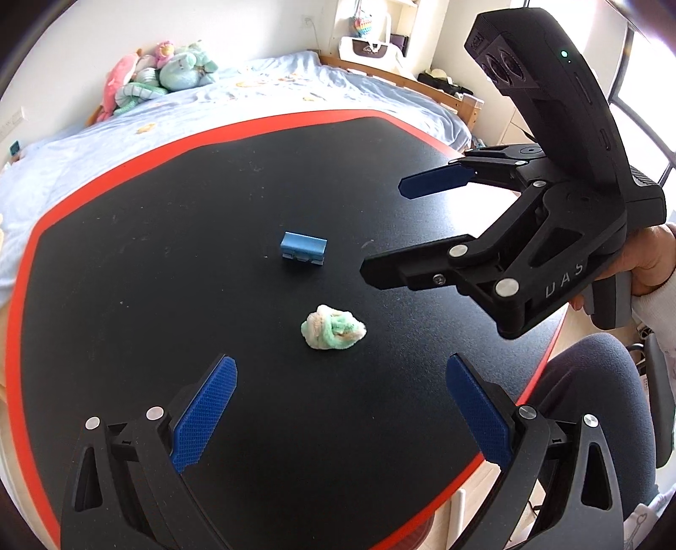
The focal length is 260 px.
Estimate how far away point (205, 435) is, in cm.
7.4
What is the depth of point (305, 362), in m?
0.153
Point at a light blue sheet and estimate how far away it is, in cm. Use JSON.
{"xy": [254, 97], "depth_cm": 63.7}
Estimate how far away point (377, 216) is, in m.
0.243
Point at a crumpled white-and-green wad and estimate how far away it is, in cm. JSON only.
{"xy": [333, 327], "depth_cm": 15.2}
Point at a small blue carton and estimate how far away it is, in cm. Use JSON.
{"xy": [303, 248], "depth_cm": 18.1}
